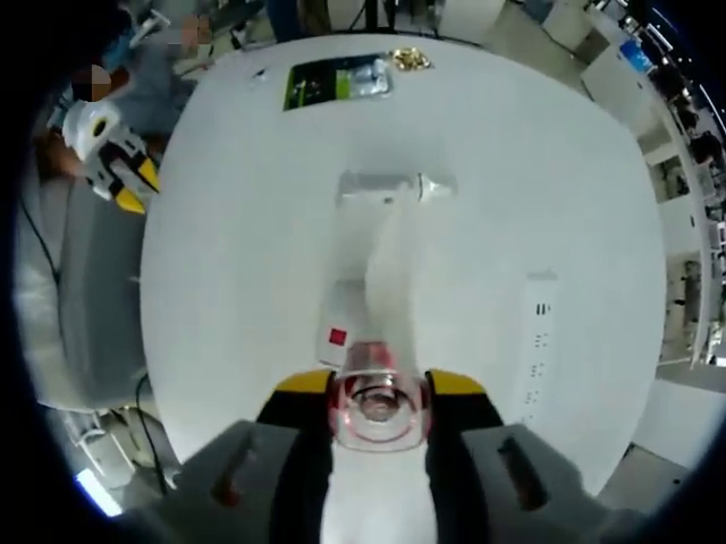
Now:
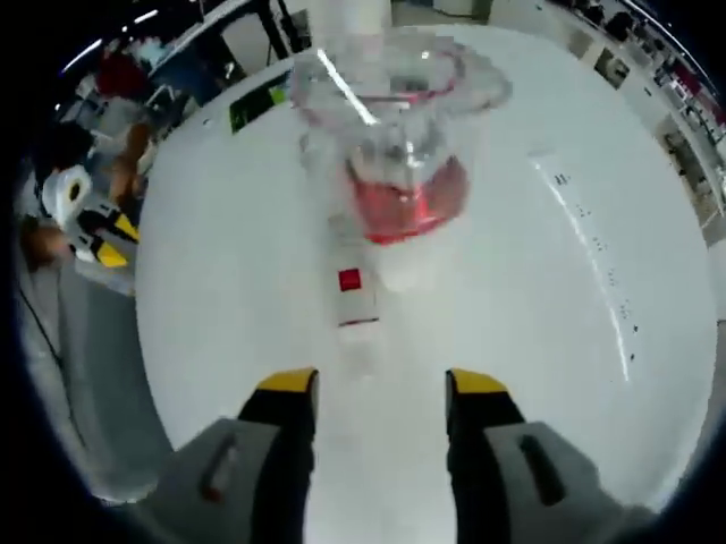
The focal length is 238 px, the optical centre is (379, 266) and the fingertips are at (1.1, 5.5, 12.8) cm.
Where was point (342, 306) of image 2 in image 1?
[325, 347]
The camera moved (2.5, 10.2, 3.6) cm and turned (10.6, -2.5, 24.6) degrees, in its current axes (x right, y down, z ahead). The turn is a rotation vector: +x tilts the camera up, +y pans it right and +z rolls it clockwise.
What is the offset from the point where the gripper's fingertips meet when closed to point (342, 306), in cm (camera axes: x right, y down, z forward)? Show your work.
Same point in image 1: (325, 347)
Lens distortion: small
Without the rotation = (325, 347) rotated by (-10.6, 2.5, -24.6) degrees = (383, 413)
Parallax in y = 413 − 306 = 107 px
Pixels from centre = 413 − 266 = 147 px
Depth = (focal length × move down − pixels from centre × move ahead) / parallax = (238 × 10.2 − 147 × 3.6) / 107 = (2427.6 − 529.2) / 107 = 1898.4 / 107 = 17.7 cm
Right of the camera ≈ -2.9 cm
Down from the camera ≈ 3.1 cm
From the fingertips = (right, down, depth) − fingertips = (-2.9, 3.1, 17.7) − (1.1, 5.5, 12.8) = (-4.0, -2.4, 4.9) cm
Between the fingers? no
